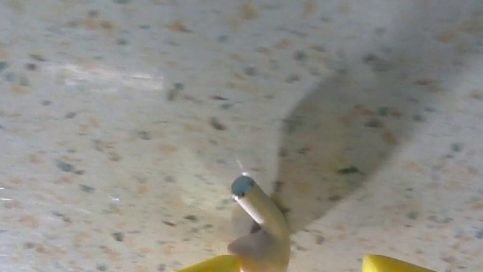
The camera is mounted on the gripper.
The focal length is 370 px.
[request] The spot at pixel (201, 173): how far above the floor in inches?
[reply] 0.0
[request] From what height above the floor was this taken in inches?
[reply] 2.9
